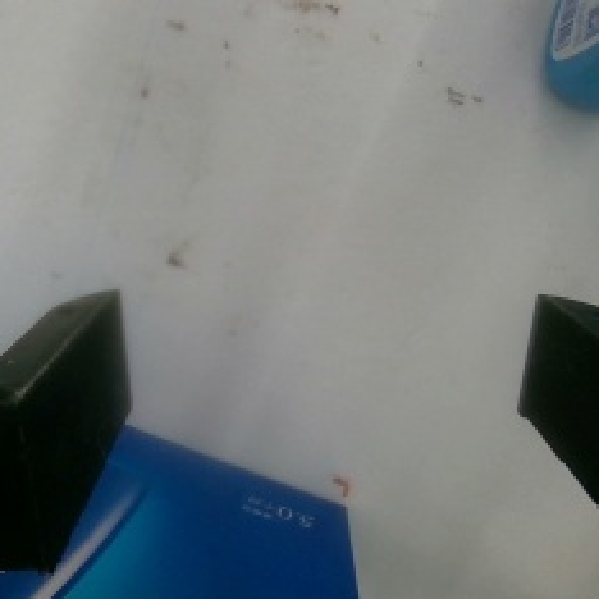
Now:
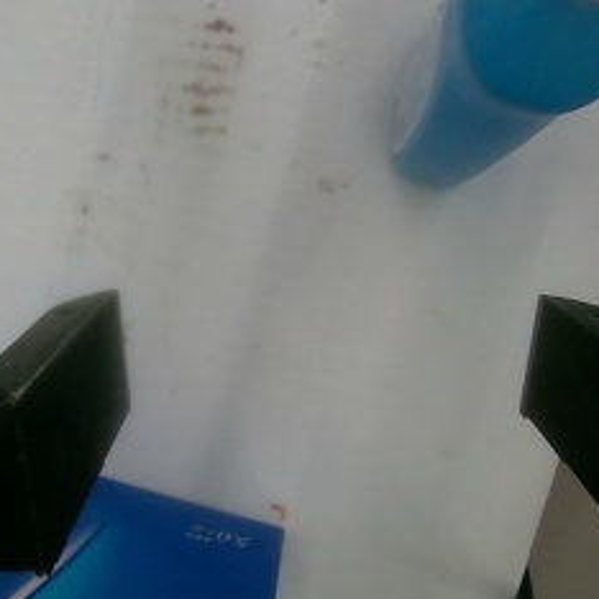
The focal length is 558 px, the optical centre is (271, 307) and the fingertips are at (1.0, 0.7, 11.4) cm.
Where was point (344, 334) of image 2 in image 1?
[450, 284]
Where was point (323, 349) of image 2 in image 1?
[422, 300]
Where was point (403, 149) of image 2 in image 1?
[564, 60]
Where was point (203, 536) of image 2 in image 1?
[262, 511]
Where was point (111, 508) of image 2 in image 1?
[151, 469]
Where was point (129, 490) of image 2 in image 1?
[168, 447]
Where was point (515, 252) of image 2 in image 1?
out of view
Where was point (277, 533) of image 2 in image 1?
[341, 513]
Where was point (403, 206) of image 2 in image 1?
[547, 134]
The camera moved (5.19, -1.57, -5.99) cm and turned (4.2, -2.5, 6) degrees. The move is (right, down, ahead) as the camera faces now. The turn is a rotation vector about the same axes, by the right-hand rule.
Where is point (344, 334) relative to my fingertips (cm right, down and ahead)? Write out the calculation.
Same point in image 1: (450, 284)
Lens distortion: small
Without the rotation = (450, 284) rotated by (-4.2, 2.5, -6) degrees = (476, 305)
Shift in x = 476 - 344 = 132 px
Pixels from centre = 476 - 271 = 205 px
Depth = (focal length * move right - pixels from centre * move ahead) / shift = (558 * 5.19 - 205 * (-5.99)) / 132 = (2896.02 - (-1227.95)) / 132 = 4123.97 / 132 = 31.2 cm
Right of the camera = (x - centre x) * depth / focal length = (344 - 271) * 31.2 / 558 = 4.1 cm
Down from the camera = (y - centre y) * depth / focal length = (334 - 307) * 31.2 / 558 = 1.5 cm
Offset = (right, down, depth) - fingertips = (4.1, 1.5, 31.2) - (1.0, 0.7, 11.4) = (3.1, 0.8, 19.8) cm
If I closed now, would that point be between the fingertips? no
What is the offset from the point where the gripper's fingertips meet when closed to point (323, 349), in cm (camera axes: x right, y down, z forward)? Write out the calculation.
Same point in image 1: (422, 300)
Lens distortion: small
Without the rotation = (422, 300) rotated by (-4.2, 2.5, -6) degrees = (449, 324)
Shift in x = 449 - 323 = 126 px
Pixels from centre = 449 - 271 = 178 px
Depth = (focal length * move right - pixels from centre * move ahead) / shift = (558 * 5.19 - 178 * (-5.99)) / 126 = (2896.02 - (-1066.22)) / 126 = 3962.24 / 126 = 31.4 cm
Right of the camera = (x - centre x) * depth / focal length = (323 - 271) * 31.4 / 558 = 2.9 cm
Down from the camera = (y - centre y) * depth / focal length = (349 - 307) * 31.4 / 558 = 2.4 cm
Offset = (right, down, depth) - fingertips = (2.9, 2.4, 31.4) - (1.0, 0.7, 11.4) = (1.9, 1.7, 20.0) cm
If I closed now, would that point be between the fingertips? no
